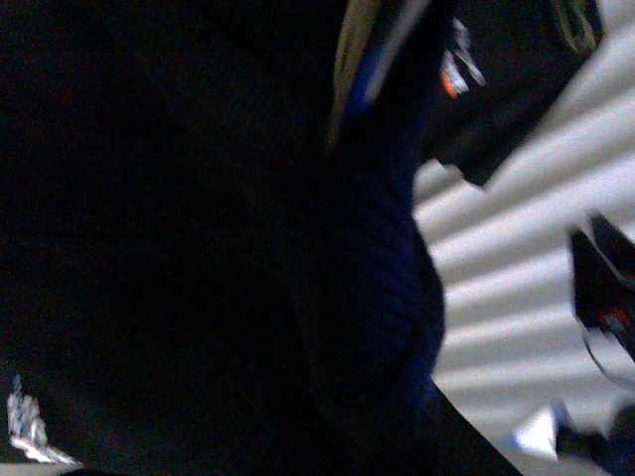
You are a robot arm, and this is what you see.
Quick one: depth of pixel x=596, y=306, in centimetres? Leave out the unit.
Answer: 37.4
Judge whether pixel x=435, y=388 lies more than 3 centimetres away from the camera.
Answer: Yes.
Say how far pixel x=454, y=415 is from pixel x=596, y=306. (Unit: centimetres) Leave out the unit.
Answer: 39.6
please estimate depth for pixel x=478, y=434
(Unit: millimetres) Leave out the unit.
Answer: 61
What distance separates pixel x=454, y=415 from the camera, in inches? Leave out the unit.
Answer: 2.5
